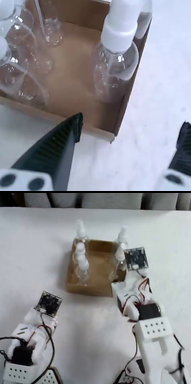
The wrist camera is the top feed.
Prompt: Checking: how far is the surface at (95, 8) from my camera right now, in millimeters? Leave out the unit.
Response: 240

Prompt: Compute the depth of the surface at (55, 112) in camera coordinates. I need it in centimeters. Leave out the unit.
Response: 24.4

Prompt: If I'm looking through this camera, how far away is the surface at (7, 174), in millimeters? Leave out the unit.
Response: 74

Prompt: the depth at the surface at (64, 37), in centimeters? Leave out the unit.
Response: 27.7

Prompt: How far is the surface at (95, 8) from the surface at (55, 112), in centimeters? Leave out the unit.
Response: 14.9

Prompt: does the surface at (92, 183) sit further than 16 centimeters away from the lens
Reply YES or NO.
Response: YES

